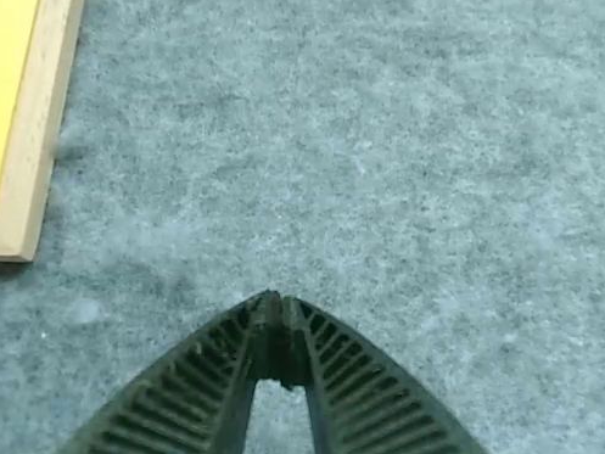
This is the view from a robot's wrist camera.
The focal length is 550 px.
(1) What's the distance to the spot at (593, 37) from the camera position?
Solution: 7.0 inches
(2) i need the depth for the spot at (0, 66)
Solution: 6.3 inches
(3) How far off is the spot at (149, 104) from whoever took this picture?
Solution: 6.6 inches
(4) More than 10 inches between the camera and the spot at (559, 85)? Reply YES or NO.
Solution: NO
